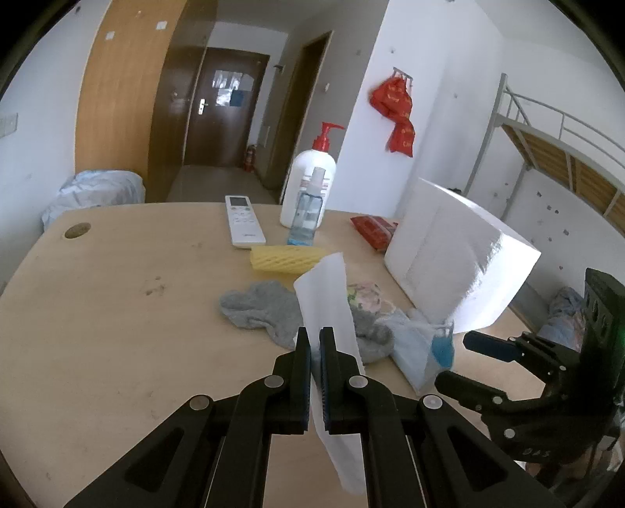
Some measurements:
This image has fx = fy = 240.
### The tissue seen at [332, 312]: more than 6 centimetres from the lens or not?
Yes

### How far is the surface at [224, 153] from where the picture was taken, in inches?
130.7 inches from the camera.

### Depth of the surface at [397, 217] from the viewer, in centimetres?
It's 207.2 centimetres away.

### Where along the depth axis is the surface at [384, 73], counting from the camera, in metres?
Approximately 1.186 metres.

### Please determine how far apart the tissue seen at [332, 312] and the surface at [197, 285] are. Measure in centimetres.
Close to 18.0 centimetres.

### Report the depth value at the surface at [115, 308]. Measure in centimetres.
18.4 centimetres from the camera.

